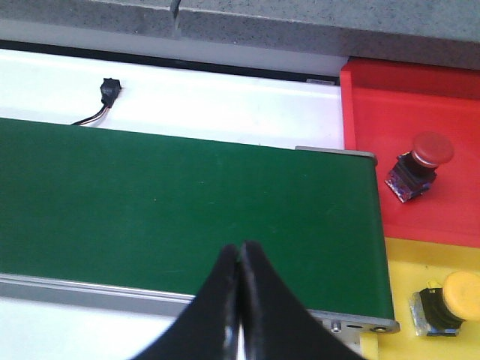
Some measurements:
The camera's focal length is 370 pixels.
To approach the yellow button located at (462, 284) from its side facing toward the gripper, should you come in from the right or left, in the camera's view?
left

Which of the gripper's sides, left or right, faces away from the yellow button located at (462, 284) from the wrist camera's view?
left

